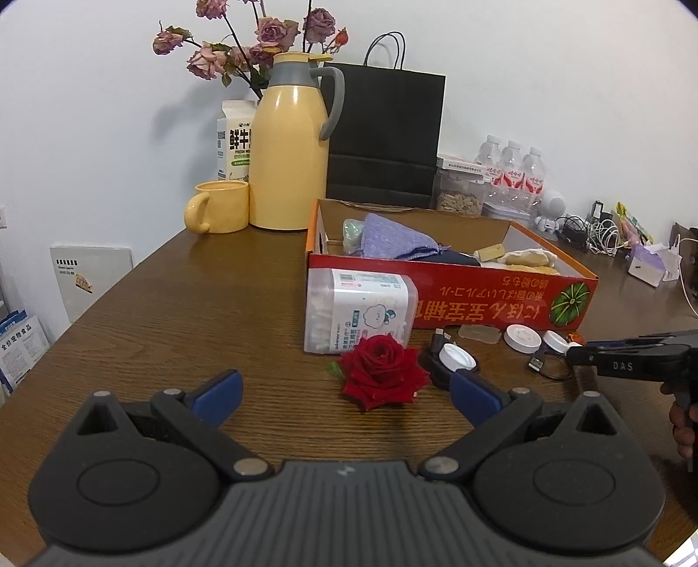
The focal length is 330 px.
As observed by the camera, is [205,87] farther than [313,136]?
Yes

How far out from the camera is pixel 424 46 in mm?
590

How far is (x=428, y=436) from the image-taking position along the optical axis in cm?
19.5

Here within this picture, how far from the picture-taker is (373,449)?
0.600 ft

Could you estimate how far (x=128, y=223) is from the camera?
78.6 cm

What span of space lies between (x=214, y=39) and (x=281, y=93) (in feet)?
1.275

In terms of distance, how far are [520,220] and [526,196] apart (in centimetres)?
10.8

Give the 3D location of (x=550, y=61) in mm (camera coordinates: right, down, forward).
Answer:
(538, -609, 573)

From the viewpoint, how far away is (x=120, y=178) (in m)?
0.723

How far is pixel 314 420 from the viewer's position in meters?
0.201

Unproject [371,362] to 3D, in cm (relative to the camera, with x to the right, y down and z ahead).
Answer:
(1.5, 4.6, 20.6)

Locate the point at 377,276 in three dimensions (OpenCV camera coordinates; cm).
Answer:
(2.3, -1.2, 25.2)

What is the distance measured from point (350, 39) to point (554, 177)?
25.15 inches

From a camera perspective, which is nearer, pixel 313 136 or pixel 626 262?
pixel 313 136

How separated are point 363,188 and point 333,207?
8.23 inches

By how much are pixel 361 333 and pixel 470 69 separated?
733 mm

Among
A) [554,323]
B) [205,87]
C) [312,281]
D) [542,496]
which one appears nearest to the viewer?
[542,496]

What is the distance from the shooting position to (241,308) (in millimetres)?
315

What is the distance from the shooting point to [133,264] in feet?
2.764

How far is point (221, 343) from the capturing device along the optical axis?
0.263 metres

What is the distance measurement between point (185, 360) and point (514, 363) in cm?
28.7

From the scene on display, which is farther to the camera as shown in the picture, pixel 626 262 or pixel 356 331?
pixel 626 262

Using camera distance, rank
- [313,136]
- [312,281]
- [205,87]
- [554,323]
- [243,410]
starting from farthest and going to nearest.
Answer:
[205,87] → [313,136] → [554,323] → [312,281] → [243,410]
